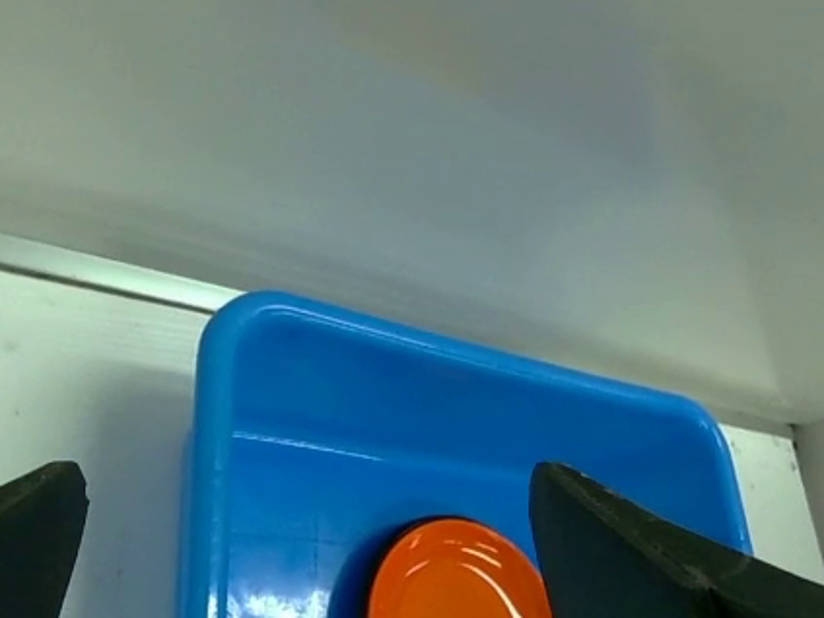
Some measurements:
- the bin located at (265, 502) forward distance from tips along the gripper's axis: 16.8 centimeters
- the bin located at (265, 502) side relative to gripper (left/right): left
